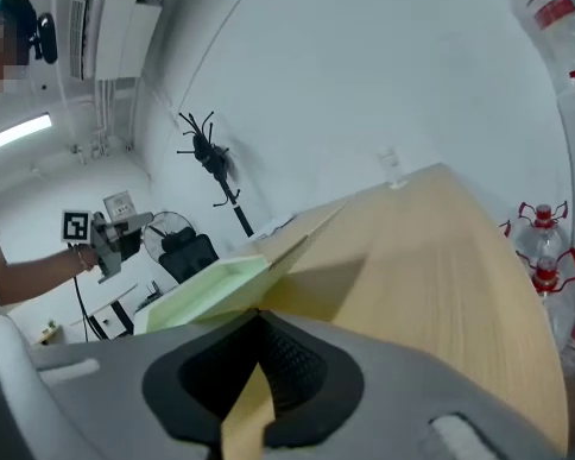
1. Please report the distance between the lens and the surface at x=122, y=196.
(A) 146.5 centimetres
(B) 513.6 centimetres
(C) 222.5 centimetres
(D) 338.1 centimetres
C
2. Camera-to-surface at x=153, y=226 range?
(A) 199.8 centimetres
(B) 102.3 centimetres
A
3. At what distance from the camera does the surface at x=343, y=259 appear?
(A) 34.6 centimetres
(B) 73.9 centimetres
A
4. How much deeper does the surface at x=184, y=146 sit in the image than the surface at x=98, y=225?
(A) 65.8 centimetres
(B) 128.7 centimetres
B
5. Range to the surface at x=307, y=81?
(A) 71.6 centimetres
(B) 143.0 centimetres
A
